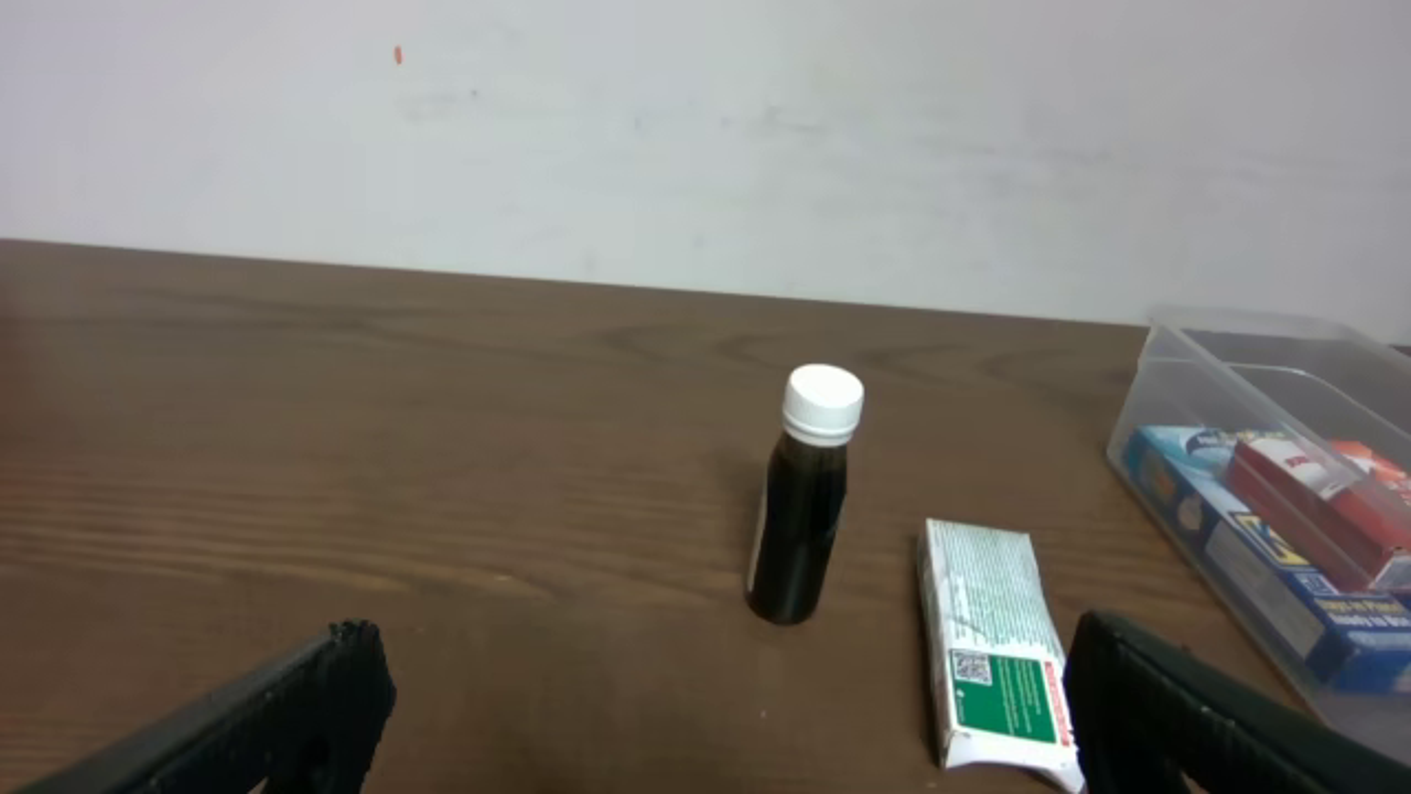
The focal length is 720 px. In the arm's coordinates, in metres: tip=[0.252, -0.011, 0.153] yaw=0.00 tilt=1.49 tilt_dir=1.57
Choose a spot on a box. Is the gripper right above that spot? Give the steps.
Box: pixel (1293, 519)
Spot straight below the gripper: below the picture
Error right in the picture: about 0.268 m
Error up in the picture: about 0.177 m
Picture right, in the arm's axes = (cos(yaw), sin(yaw)) = (cos(0.00), sin(0.00)) = (1.000, 0.000)
Picture up, in the arm's axes = (-sin(yaw), cos(yaw)) = (0.000, 1.000)
Move = error right * picture right + error up * picture up = 0.268 * (1.000, 0.000) + 0.177 * (0.000, 1.000) = (0.268, 0.177) m
Target = tip + move = (0.252, -0.011) + (0.268, 0.177) = (0.520, 0.166) m
Distance to move = sqrt(0.268^2 + 0.177^2) = 0.321 m
Lined up (within 0.02 m)? 0.321 >= 0.02, so no
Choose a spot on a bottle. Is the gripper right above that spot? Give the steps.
Bottle: pixel (803, 497)
Spot straight below the gripper: below the picture
Error right in the picture: about 0.048 m
Error up in the picture: about 0.158 m
Picture right, in the arm's axes = (cos(yaw), sin(yaw)) = (cos(0.00), sin(0.00)) = (1.000, 0.000)
Picture up, in the arm's axes = (-sin(yaw), cos(yaw)) = (0.000, 1.000)
Move = error right * picture right + error up * picture up = 0.048 * (1.000, 0.000) + 0.158 * (0.000, 1.000) = (0.048, 0.158) m
Target = tip + move = (0.252, -0.011) + (0.048, 0.158) = (0.300, 0.147) m
Distance to move = sqrt(0.048^2 + 0.158^2) = 0.165 m
Lined up (within 0.02 m)? 0.165 >= 0.02, so no
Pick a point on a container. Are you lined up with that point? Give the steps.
Container: pixel (1209, 365)
Spot straight below the gripper: below the picture
Error right in the picture: about 0.258 m
Error up in the picture: about 0.252 m
Picture right, in the arm's axes = (cos(yaw), sin(yaw)) = (cos(0.00), sin(0.00)) = (1.000, 0.000)
Picture up, in the arm's axes = (-sin(yaw), cos(yaw)) = (0.000, 1.000)
Move = error right * picture right + error up * picture up = 0.258 * (1.000, 0.000) + 0.252 * (0.000, 1.000) = (0.258, 0.252) m
Target = tip + move = (0.252, -0.011) + (0.258, 0.252) = (0.510, 0.241) m
Distance to move = sqrt(0.258^2 + 0.252^2) = 0.361 m
Lined up (within 0.02 m)? 0.361 >= 0.02, so no
